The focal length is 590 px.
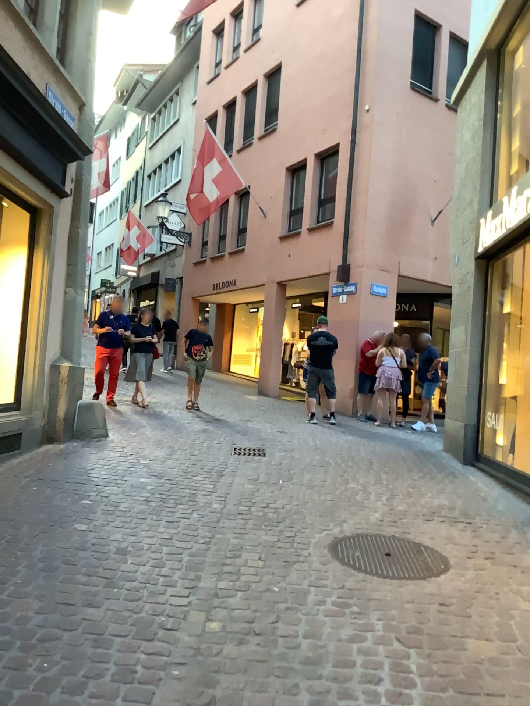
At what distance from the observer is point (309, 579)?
3.13 meters

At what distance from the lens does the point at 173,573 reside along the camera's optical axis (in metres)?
3.08

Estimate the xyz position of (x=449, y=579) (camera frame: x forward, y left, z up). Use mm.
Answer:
(3240, -1028, -1294)

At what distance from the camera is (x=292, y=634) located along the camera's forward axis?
2.53 metres

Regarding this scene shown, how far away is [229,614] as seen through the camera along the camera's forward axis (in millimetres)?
2672

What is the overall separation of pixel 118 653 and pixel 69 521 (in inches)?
61.0

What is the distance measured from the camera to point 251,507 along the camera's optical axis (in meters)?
4.36

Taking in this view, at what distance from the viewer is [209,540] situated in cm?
361

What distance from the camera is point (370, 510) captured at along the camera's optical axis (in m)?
4.47

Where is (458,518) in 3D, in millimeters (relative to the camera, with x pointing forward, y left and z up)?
(4383, -1453, -1296)

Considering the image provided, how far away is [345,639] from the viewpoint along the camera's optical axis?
250 cm

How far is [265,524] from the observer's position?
13.1ft

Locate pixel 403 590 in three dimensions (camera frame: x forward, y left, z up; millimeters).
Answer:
(3064, -727, -1282)

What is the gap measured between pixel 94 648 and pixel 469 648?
155cm

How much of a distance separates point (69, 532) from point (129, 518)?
46 centimetres
